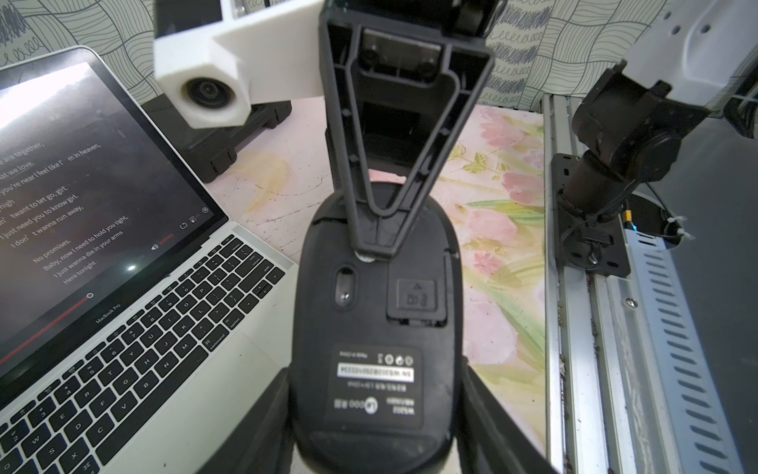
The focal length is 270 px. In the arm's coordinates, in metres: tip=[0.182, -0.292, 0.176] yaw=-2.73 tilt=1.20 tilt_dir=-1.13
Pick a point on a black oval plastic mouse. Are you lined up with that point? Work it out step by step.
Black oval plastic mouse: pixel (377, 328)
Where the gripper would land if it went straight down: (374, 381)
Gap right in the picture ≈ 0.003 m
Gap up in the picture ≈ 0.005 m
Picture right, in the arm's axes = (cos(yaw), sin(yaw)) = (cos(-2.73), sin(-2.73)) = (-0.916, -0.400)
Picture up, in the arm's axes = (-sin(yaw), cos(yaw)) = (0.400, -0.916)
Move = gap right * picture right + gap up * picture up = 0.003 * (-0.916, -0.400) + 0.005 * (0.400, -0.916) = (-0.001, -0.006) m
New position = tip + move = (0.182, -0.292) + (-0.001, -0.006) = (0.181, -0.298) m
Distance to move = sqrt((-0.001)^2 + (-0.006)^2) = 0.006 m
Lined up (within 0.02 m)? 0.006 < 0.02, so yes
